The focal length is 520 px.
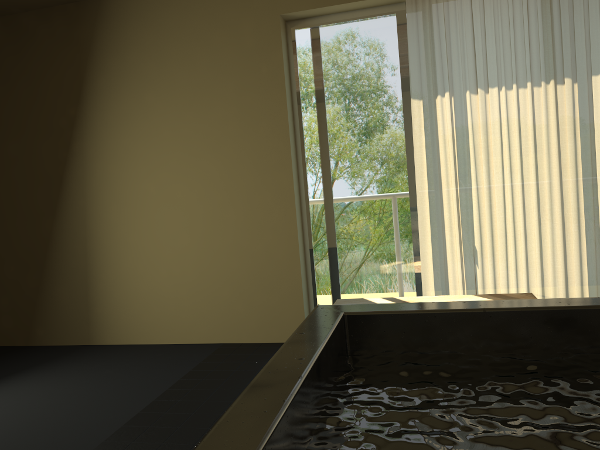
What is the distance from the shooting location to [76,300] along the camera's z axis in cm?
414

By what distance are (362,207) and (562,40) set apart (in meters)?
1.63

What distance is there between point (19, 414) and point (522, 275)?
121 inches

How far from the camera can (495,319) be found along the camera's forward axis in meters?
1.29

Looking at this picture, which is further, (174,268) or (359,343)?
(174,268)

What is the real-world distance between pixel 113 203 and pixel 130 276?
1.91 ft

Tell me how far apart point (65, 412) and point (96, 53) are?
2.59m

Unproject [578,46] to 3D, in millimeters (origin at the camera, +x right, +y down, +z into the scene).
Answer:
(1692, -1038, 3163)

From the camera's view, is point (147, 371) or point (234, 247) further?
point (234, 247)

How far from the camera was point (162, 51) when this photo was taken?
3828 millimetres

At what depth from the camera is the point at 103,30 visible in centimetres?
393

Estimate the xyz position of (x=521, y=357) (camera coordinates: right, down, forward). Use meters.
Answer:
(0.54, 0.34, 1.26)

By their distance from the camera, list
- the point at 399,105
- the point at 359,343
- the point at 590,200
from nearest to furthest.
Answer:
1. the point at 359,343
2. the point at 590,200
3. the point at 399,105

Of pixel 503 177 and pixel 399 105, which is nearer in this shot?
pixel 503 177

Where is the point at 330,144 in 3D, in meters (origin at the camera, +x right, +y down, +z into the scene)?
(0.22, -0.53, 3.76)

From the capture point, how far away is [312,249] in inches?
151

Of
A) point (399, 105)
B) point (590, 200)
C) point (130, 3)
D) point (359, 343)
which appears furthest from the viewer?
point (130, 3)

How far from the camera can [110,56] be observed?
12.9 ft

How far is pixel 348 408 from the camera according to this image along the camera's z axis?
1.05 meters

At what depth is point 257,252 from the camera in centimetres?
376

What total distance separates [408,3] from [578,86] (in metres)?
1.17

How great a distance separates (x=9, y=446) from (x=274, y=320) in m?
1.80

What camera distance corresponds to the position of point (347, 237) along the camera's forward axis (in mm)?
3775
